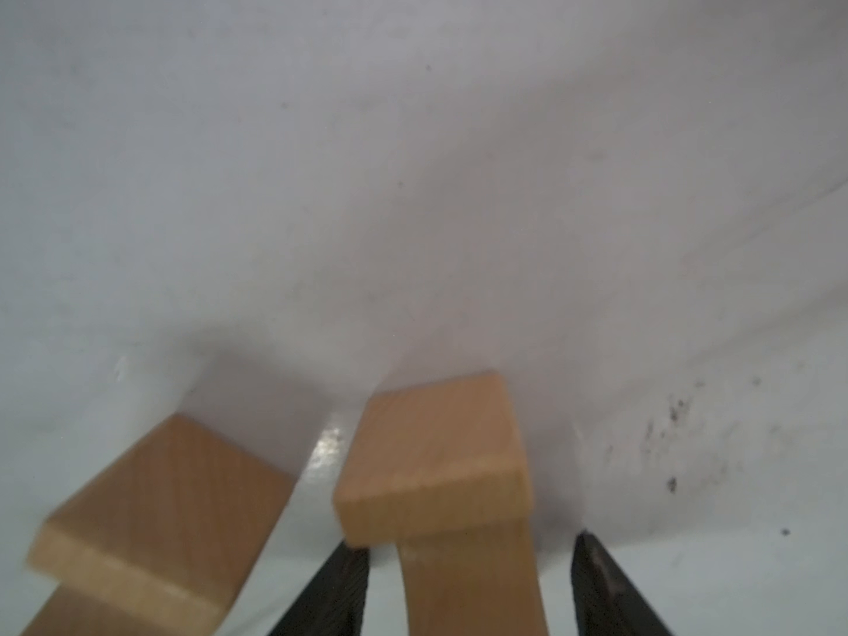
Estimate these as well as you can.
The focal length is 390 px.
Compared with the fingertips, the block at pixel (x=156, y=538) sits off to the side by 4.9 cm left.
